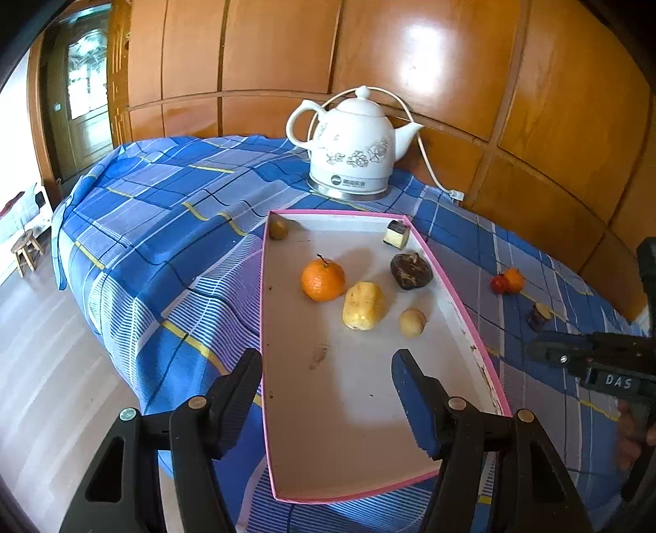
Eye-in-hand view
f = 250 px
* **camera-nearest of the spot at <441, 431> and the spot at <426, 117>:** the spot at <441, 431>
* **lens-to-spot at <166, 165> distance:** 49 centimetres
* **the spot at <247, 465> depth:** 14 centimetres
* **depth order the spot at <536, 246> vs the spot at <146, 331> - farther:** the spot at <536, 246>
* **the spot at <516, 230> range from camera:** 46 centimetres
